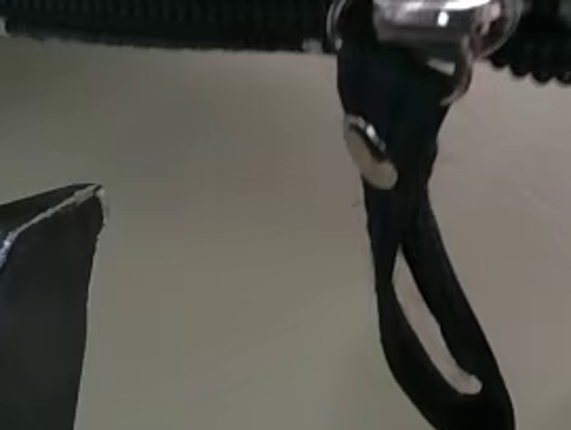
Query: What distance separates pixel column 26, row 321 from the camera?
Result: 7.4 centimetres
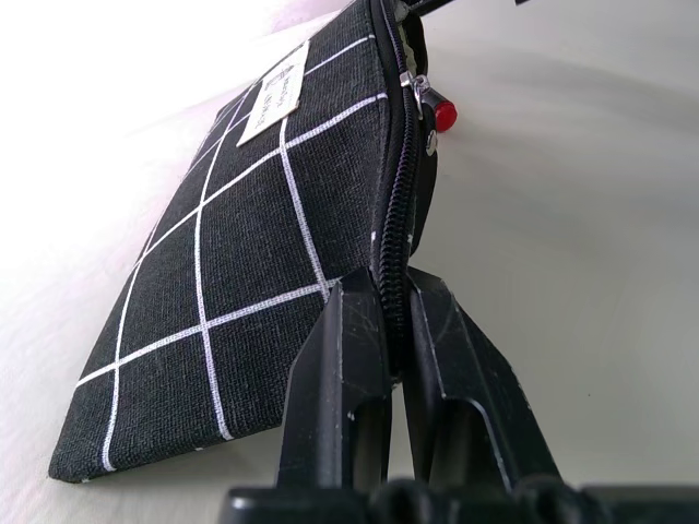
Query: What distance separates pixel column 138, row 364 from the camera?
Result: 13.1 centimetres
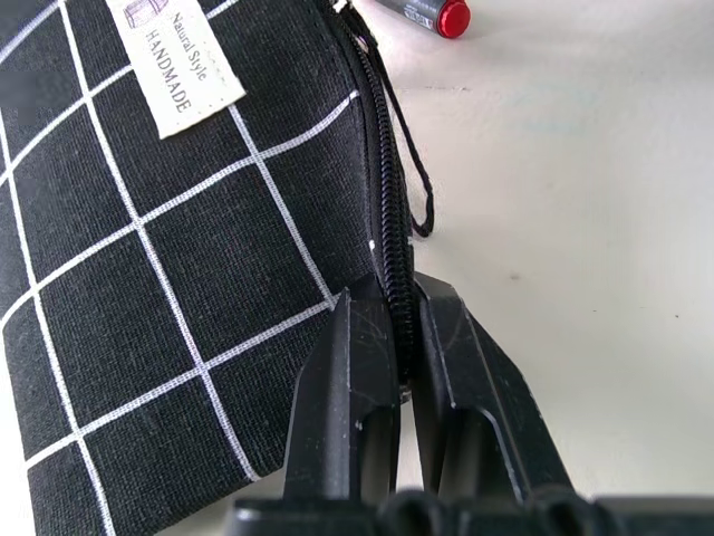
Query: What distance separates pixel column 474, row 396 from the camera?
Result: 6.1 centimetres
